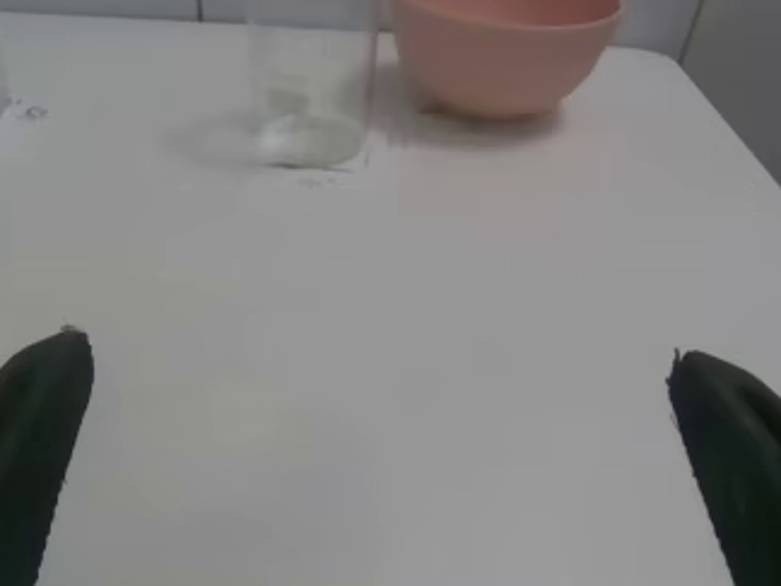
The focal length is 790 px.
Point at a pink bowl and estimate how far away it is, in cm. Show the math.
Pixel: (500, 63)
Edges: (396, 38), (611, 38)
Span in pixels = 611 − 396 = 215 px
Physical span ≈ 12.7 cm
Distance from the camera = focal length × physical span ÷ span in pixels = 790 × 12.7 ÷ 215 = 46.7 cm
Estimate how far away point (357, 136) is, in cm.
47.1
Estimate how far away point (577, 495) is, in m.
0.287
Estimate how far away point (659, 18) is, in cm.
62.8
